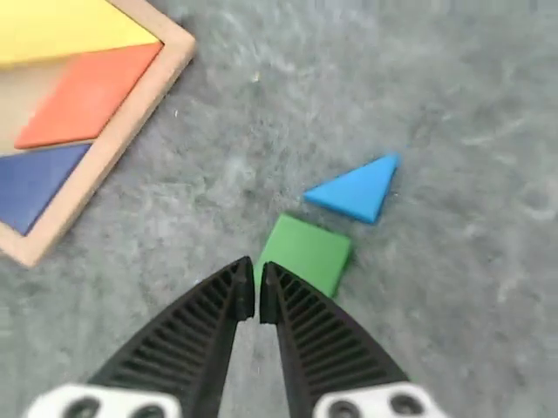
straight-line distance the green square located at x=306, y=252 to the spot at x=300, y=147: 50mm
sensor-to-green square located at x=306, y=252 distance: 181mm
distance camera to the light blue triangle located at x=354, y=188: 178mm
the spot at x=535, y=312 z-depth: 201mm
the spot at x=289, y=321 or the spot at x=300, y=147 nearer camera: The spot at x=289, y=321
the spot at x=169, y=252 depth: 182mm
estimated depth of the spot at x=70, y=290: 179mm
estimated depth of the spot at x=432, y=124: 191mm
